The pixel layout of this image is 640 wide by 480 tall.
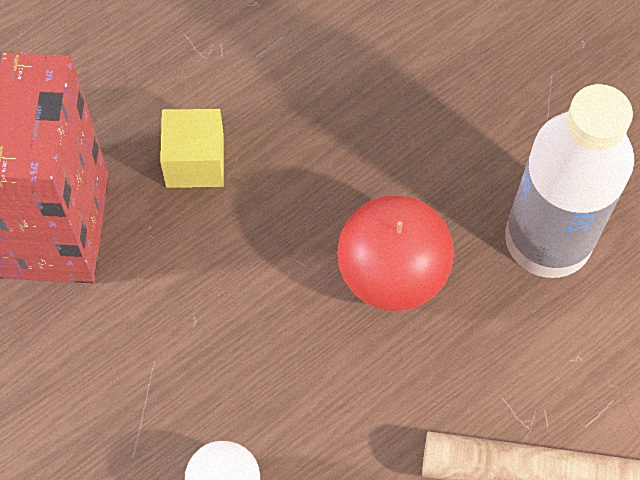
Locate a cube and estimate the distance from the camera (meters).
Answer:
(192, 148), 0.752 meters

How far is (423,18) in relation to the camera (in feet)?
2.73

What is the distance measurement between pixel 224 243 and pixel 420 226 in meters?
0.13

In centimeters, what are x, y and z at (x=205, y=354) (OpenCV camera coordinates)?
(-6.5, 6.5, 73.7)

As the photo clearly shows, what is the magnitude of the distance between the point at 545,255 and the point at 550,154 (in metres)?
0.09

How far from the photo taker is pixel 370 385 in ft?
2.40

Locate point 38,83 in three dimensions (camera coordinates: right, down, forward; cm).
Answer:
(-14.2, -7.9, 65.1)

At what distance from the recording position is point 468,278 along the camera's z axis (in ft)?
2.49

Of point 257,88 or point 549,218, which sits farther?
point 257,88

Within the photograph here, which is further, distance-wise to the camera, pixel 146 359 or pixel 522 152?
pixel 522 152

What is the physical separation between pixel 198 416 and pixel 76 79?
19.7 cm

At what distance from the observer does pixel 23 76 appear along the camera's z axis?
653mm

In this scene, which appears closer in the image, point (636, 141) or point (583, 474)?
point (583, 474)

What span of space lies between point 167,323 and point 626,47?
0.34 metres

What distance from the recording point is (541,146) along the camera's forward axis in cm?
66.7

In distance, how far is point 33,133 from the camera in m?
0.64

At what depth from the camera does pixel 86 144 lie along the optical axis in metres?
0.71

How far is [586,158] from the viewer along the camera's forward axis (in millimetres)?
645
